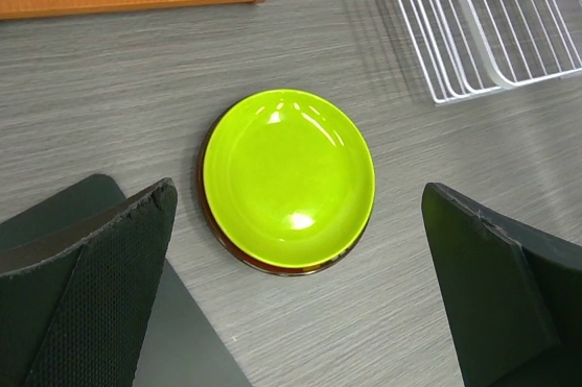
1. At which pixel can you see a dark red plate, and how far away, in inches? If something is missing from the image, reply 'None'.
(x=281, y=271), 12.6 in
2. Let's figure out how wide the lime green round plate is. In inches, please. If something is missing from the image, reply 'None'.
Just about 6.1 in.
